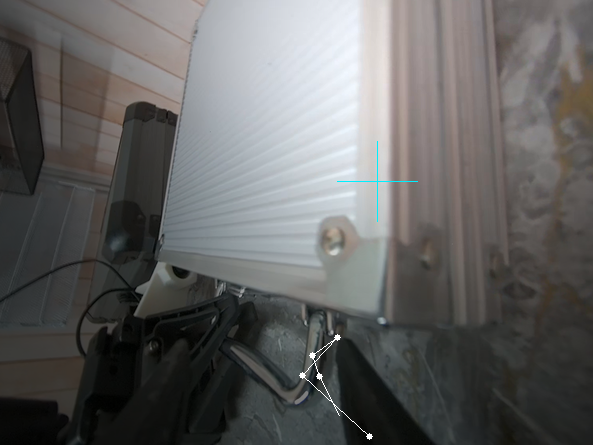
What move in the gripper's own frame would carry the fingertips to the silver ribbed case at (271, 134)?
0.1 centimetres right, 6.7 centimetres up, 2.9 centimetres forward
